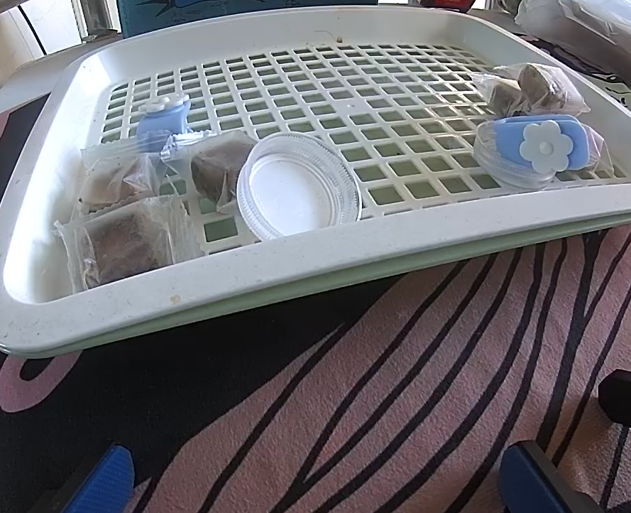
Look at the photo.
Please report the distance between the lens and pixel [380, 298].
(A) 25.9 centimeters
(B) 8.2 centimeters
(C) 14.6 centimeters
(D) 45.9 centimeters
C
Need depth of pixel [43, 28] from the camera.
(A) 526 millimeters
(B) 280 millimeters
A
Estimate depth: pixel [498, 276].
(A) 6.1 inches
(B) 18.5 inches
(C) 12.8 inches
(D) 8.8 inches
A
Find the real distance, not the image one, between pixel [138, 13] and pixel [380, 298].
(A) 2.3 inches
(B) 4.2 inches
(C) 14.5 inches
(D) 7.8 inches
C
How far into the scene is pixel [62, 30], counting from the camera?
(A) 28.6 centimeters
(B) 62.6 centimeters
B
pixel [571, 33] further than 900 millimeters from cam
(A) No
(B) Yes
A
